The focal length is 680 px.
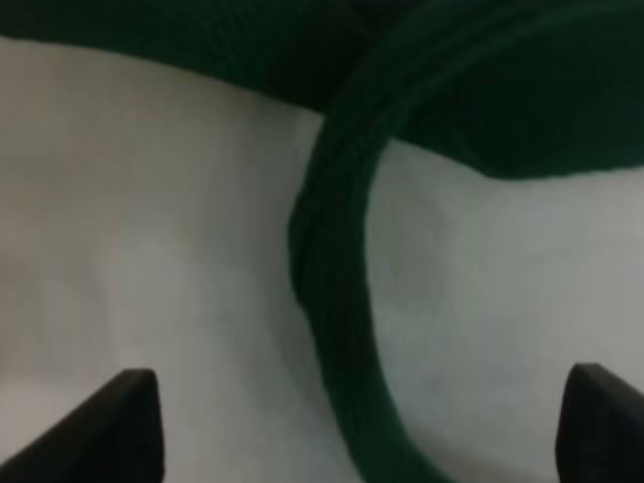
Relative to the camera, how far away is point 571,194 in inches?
6.78

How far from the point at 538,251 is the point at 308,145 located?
0.217 feet

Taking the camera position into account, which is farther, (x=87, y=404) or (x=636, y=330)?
(x=636, y=330)

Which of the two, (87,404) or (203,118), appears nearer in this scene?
(87,404)

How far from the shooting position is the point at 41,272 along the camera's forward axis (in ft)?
0.542

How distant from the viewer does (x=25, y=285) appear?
16.6 centimetres

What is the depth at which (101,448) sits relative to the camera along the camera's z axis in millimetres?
97

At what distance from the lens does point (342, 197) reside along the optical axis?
0.163 metres

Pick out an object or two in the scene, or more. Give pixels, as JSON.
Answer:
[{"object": "green handle", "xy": [336, 303]}]

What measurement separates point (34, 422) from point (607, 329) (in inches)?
6.03

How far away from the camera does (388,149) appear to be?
166 mm

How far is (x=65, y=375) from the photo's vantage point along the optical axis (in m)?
0.175

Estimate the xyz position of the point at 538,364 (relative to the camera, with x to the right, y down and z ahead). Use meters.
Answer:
(0.060, 0.034, 0.186)

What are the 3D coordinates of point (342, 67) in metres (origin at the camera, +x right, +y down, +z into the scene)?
(0.005, -0.040, 0.156)

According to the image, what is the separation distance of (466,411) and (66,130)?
0.414 feet

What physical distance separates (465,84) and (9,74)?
102 millimetres

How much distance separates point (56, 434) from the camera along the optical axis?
0.319ft
